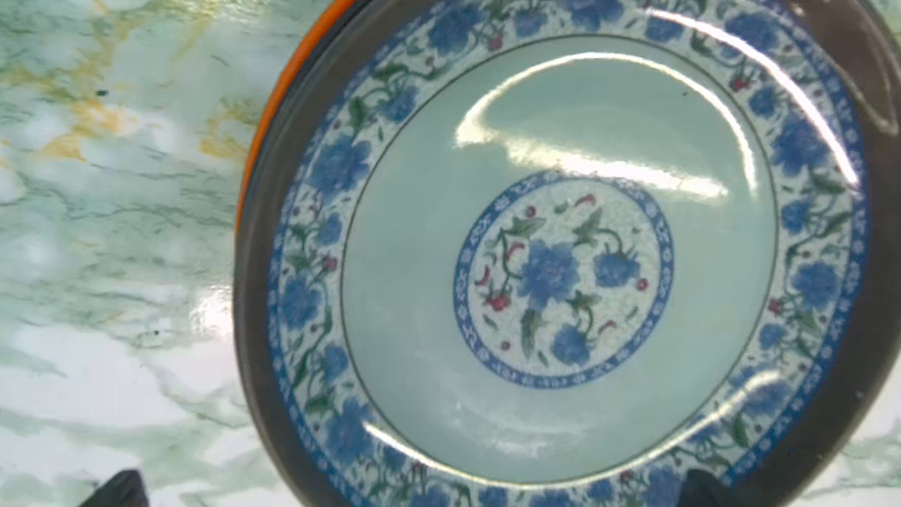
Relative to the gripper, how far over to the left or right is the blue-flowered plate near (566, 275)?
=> Best guess: 3.9 cm to the right.
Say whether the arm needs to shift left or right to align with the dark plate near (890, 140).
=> Right.
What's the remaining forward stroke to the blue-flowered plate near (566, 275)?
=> The blue-flowered plate near (566, 275) is 4.3 cm ahead.
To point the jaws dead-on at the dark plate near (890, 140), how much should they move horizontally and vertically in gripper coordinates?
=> It's 10.4 cm to the right and 4.5 cm up.
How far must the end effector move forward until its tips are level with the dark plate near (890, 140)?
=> 4.5 cm forward.
